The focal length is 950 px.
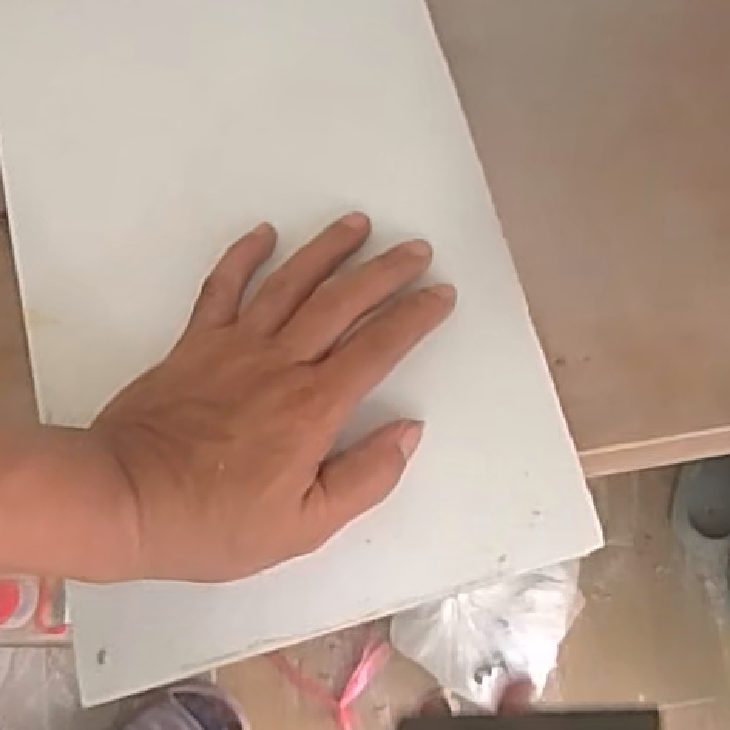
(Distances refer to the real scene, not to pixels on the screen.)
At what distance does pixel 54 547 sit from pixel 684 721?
94.3 cm

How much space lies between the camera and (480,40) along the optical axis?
460 millimetres

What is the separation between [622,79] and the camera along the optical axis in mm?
444

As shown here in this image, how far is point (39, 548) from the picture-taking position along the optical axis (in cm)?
33.6

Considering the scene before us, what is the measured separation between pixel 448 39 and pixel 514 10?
0.036 metres

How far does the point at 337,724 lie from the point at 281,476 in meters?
0.834

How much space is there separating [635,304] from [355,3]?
0.201 m

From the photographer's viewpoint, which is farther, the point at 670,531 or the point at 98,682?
the point at 670,531

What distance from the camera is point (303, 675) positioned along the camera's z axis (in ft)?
3.780

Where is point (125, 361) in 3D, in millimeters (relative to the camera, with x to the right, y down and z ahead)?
(-103, -2, 428)

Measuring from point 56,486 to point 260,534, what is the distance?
0.259ft

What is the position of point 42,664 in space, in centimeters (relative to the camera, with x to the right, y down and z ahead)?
(-37.9, 35.3, 119.9)

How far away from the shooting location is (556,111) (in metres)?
0.442

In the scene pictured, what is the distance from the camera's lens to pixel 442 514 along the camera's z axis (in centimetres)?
39.0

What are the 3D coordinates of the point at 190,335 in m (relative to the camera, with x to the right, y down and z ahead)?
(-0.071, -0.013, 0.400)

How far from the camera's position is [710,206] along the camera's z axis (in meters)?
0.422

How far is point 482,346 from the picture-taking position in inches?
16.04

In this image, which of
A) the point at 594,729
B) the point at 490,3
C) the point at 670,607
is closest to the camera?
the point at 594,729

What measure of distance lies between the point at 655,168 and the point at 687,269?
51 millimetres

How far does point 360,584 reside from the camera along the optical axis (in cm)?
38.9

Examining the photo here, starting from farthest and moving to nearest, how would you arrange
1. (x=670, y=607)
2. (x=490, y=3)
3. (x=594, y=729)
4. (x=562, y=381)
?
(x=670, y=607) > (x=490, y=3) > (x=562, y=381) > (x=594, y=729)

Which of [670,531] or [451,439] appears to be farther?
[670,531]

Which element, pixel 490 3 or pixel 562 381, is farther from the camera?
pixel 490 3
